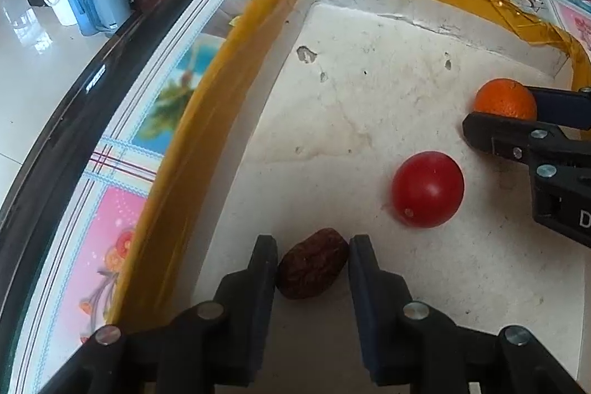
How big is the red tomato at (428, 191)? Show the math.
Physical span ≈ 2.9 cm
Endpoints: (428, 151), (428, 227)
Span in pixels = 227 - 151 = 76 px
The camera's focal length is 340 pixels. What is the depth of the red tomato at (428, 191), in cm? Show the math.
Distance from the camera = focal length * physical span / span in pixels = 340 * 2.9 / 76 = 13.0 cm
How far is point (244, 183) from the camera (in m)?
0.141
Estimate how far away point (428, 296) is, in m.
0.123
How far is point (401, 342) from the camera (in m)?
0.071
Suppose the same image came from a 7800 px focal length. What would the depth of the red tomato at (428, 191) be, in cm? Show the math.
Distance from the camera = focal length * physical span / span in pixels = 7800 * 2.9 / 76 = 297.6 cm
